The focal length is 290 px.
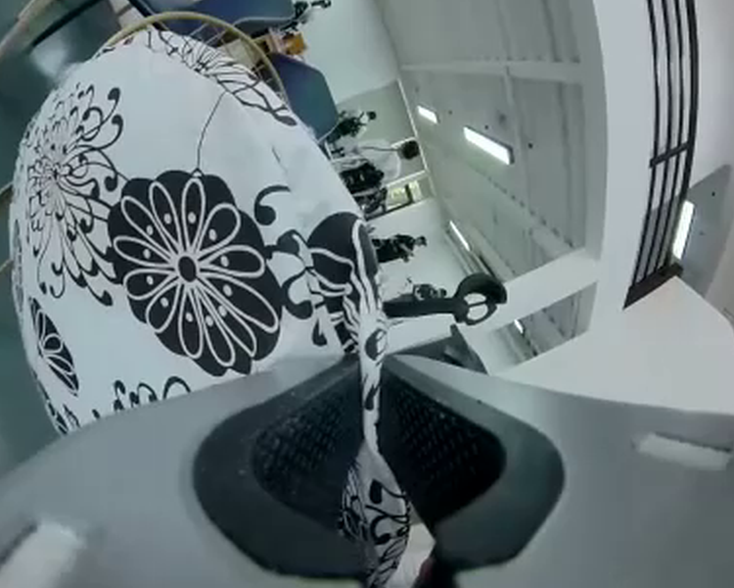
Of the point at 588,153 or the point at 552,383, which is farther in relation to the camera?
the point at 552,383

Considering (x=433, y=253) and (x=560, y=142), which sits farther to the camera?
(x=433, y=253)

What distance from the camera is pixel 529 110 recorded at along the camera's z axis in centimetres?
229.3

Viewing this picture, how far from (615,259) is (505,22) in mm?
2338

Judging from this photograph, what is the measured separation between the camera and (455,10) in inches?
94.44

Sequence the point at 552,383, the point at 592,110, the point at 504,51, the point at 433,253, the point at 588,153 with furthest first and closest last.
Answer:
1. the point at 433,253
2. the point at 552,383
3. the point at 504,51
4. the point at 588,153
5. the point at 592,110

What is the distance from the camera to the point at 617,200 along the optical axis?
168.5 centimetres

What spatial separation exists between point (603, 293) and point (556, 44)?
85.33 inches

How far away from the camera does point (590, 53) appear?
1084mm

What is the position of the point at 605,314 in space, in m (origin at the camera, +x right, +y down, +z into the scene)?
(2.386, 0.329, 2.605)

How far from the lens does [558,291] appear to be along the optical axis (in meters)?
2.202

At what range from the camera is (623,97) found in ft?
3.868

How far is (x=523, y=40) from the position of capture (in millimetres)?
1765

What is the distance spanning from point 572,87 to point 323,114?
1.999m

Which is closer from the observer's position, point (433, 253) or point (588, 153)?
point (588, 153)

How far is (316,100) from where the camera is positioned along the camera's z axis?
99.4 cm

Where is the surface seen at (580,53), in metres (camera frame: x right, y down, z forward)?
(1.304, -1.321, 1.147)

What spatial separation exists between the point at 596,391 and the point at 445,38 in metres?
4.600

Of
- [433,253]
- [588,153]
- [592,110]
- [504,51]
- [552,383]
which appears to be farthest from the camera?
[433,253]

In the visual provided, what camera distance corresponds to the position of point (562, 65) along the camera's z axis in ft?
4.914

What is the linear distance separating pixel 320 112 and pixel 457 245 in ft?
13.722

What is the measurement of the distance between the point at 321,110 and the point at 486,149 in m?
2.681

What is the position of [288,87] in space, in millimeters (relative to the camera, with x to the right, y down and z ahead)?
(-313, -794, 947)
